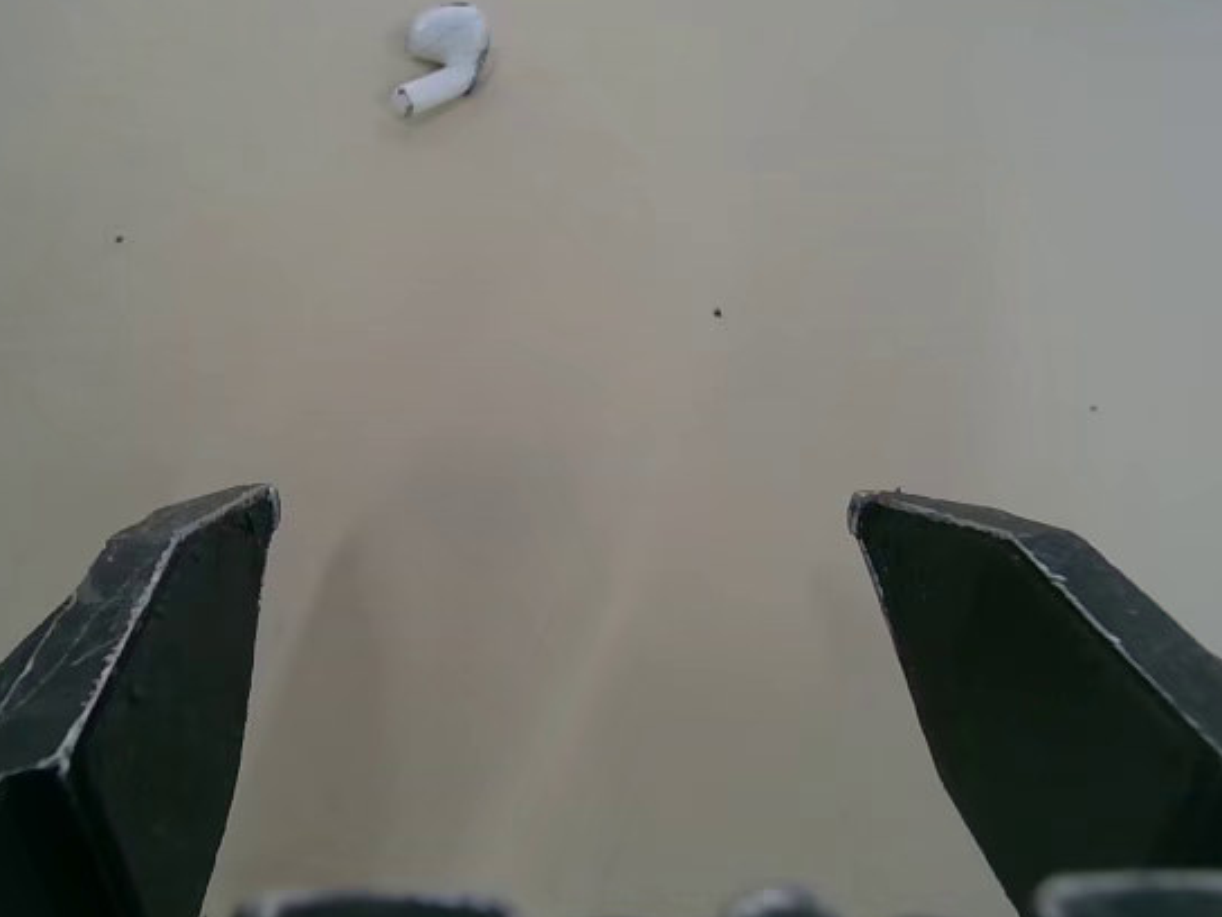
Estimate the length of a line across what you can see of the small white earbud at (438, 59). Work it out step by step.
Real size ≈ 1.5 cm
Endpoints: (410, 53), (482, 70)
Apparent size = √((482 − 410)² + (70 − 53)²) = 74 px
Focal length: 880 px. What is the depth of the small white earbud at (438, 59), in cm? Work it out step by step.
Distance from the camera = focal length × real size / apparent size = 880 × 1.5 / 74 = 17.8 cm
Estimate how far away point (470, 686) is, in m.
0.115
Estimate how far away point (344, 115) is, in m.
0.165
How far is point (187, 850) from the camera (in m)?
0.071
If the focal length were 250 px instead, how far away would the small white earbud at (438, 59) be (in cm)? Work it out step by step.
Distance from the camera = focal length × real size / apparent size = 250 × 1.5 / 74 = 5.1 cm
